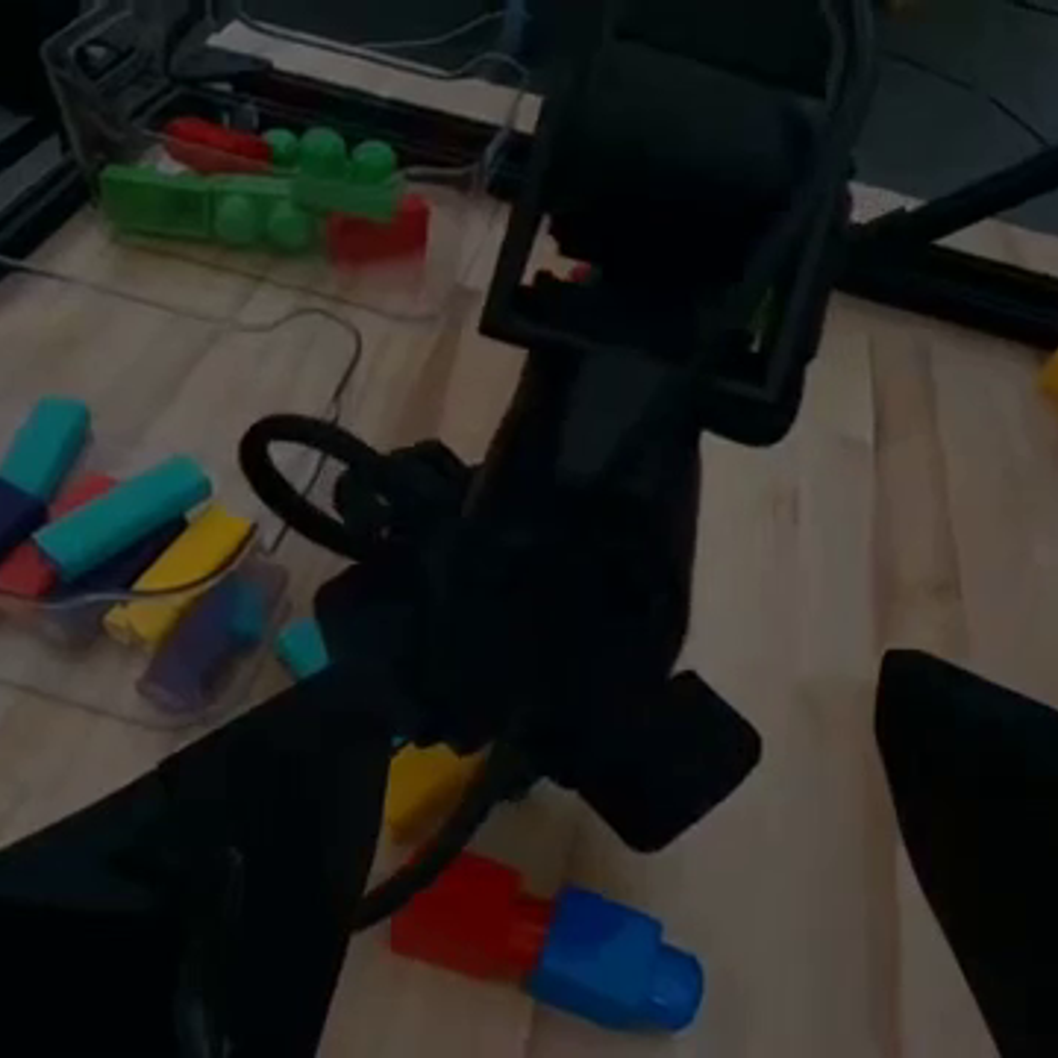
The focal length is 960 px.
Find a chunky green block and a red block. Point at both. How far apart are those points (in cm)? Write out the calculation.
Chunky green block: at (154, 204), depth ≈ 58.0 cm
Red block: at (362, 239), depth ≈ 60.2 cm
Gap across the image ≈ 12.5 cm
Depth gap = 60.2 - 58.0 = 2.2 cm
Straight-line distance = √(gap across the image² + depth gap²) = √(12.5² + 2.2²) = 12.7 cm
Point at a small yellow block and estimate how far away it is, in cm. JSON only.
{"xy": [427, 777], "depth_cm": 37.4}
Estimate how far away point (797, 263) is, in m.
0.234
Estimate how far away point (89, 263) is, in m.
0.566
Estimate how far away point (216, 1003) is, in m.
0.064
